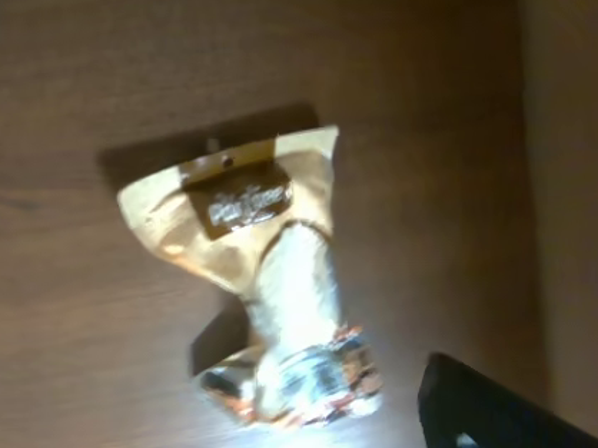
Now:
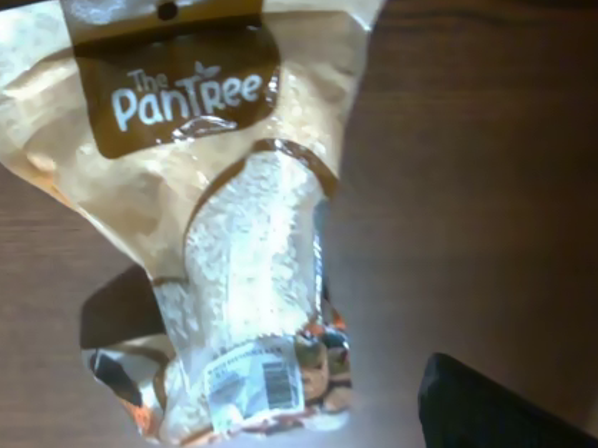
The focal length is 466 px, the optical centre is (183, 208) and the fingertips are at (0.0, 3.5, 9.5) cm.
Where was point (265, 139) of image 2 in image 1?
[289, 220]
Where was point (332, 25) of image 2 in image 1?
[310, 157]
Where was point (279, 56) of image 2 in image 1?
[288, 176]
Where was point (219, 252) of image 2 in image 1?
[275, 287]
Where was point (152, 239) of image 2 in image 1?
[240, 281]
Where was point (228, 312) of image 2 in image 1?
[286, 326]
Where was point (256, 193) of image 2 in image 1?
[290, 251]
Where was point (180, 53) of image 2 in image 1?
[238, 182]
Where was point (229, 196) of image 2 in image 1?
[276, 254]
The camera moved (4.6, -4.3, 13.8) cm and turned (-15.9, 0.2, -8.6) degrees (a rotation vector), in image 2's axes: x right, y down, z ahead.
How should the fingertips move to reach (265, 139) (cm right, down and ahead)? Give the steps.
Same point in image 1: (289, 220)
Lens distortion: small
Without the rotation = (289, 220) rotated by (15.9, -0.2, 8.6) degrees = (297, 105)
Shift in y = 105 - 139 = -34 px
Pixels from centre = 105 - 208 = -103 px
Depth = (focal length * move down - pixels from centre * move ahead) / shift = (466 * (-4.3) - (-103) * 13.8) / (-34) = (-2003.8 - (-1421.4)) / (-34) = -582.4 / (-34) = 17.1 cm
Right of the camera = (x - centre x) * depth / focal length = (265 - 183) * 17.1 / 466 = 3.0 cm
Down from the camera = (y - centre y) * depth / focal length = (139 - 208) * 17.1 / 466 = -2.5 cm
From the fingertips = (right, down, depth) - fingertips = (3.0, -2.5, 17.1) - (0.0, 3.5, 9.5) = (3.0, -6.0, 7.6) cm
Would closing now pinch that exact spot? no
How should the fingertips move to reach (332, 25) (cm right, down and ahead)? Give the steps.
Same point in image 1: (310, 157)
Lens distortion: small, but the shift is too small to rely on once the turn is undone
Estimated depth ≈ 16.6 cm
Right of the camera = (x - centre x) * depth / focal length = (332 - 183) * 16.6 / 466 = 5.3 cm
Down from the camera = (y - centre y) * depth / focal length = (25 - 208) * 16.6 / 466 = -6.5 cm
From the fingertips = (right, down, depth) - fingertips = (5.3, -6.5, 16.6) - (0.0, 3.5, 9.5) = (5.3, -10.0, 7.1) cm
Would closing now pinch that exact spot? no
